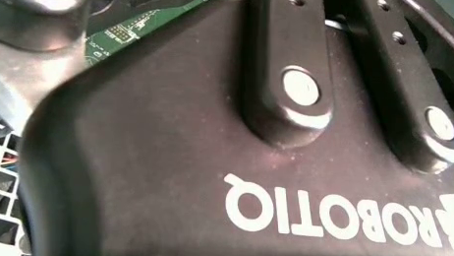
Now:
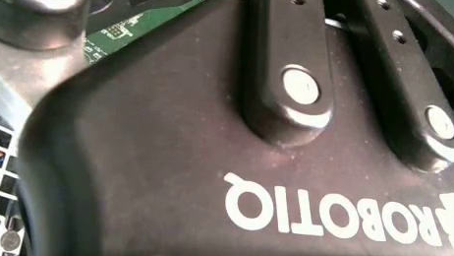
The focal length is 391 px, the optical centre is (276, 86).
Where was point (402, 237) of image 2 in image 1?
[402, 238]
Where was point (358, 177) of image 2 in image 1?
[354, 177]
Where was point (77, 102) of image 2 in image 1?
on the gripper
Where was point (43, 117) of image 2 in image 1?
on the gripper
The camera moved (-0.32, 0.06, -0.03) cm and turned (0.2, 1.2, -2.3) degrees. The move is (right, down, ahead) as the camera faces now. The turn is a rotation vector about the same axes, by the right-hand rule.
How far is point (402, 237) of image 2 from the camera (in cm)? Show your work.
Match in image 1: (402, 238)
Lens distortion: small
Without the rotation = (402, 238) rotated by (-0.2, -1.2, 2.3) degrees = (387, 243)
Parallax in x = 387 − 402 = -15 px
Pixels from centre = 387 − 276 = 111 px
Depth = (focal length × move right − pixels from centre × move ahead) / parallax = (391 × (-0.32) − 111 × (-0.03)) / (-15) = (-125.12 − (-3.33)) / (-15) = -121.79 / (-15) = 8.1 cm
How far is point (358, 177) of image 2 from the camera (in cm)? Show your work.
Match in image 1: (354, 177)
Lens distortion: small
Without the rotation = (354, 177) rotated by (-0.2, -1.2, 2.3) degrees = (342, 181)
Parallax in x = 342 − 358 = -16 px
Pixels from centre = 342 − 276 = 66 px
Depth = (focal length × move right − pixels from centre × move ahead) / parallax = (391 × (-0.32) − 66 × (-0.03)) / (-16) = (-125.12 − (-1.98)) / (-16) = -123.14 / (-16) = 7.7 cm
